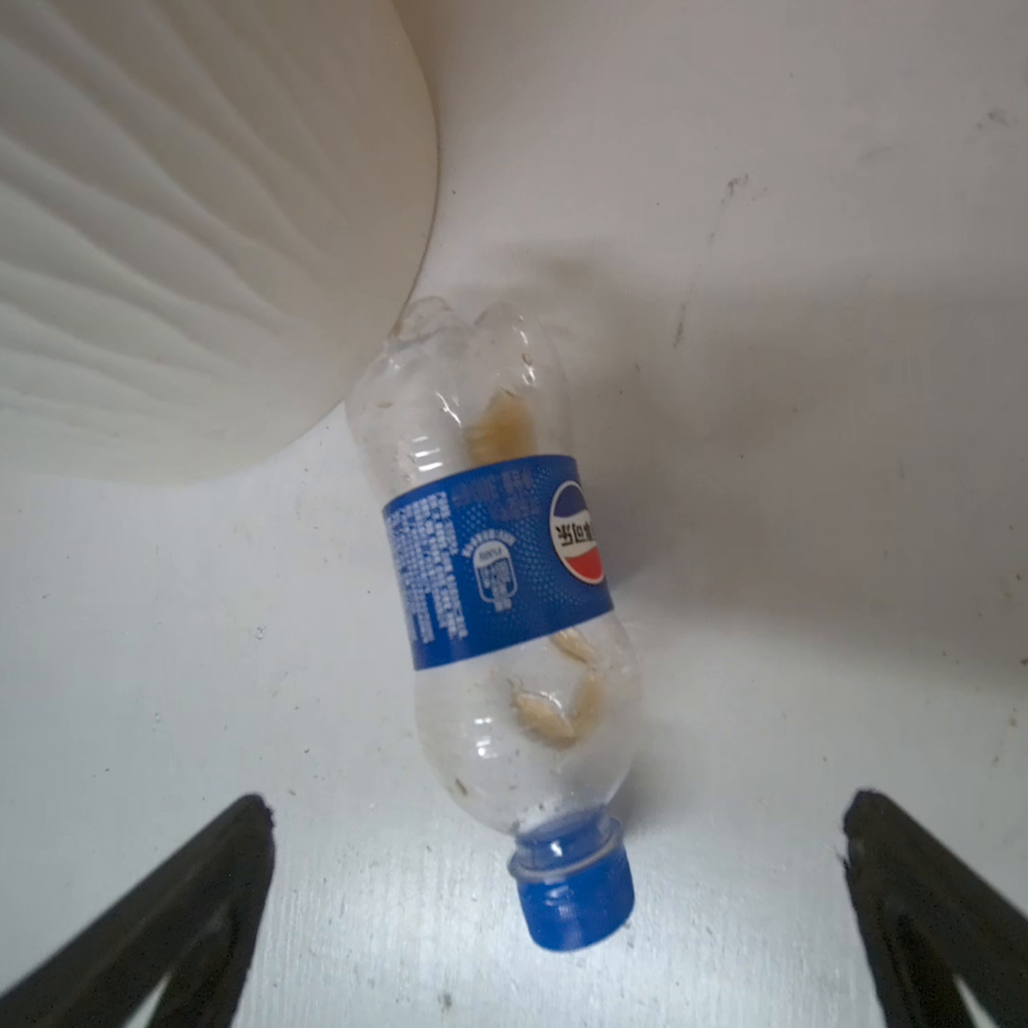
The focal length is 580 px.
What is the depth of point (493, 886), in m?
0.184
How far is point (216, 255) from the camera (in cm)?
14.2
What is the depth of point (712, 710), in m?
0.176
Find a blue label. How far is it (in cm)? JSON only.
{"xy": [497, 558], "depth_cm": 13.5}
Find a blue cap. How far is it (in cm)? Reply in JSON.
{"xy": [576, 897], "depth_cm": 14.0}
